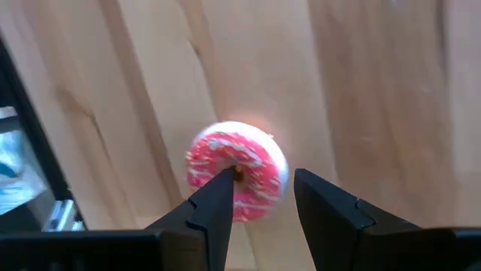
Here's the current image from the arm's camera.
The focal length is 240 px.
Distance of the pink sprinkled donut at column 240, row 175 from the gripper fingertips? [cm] 1.3
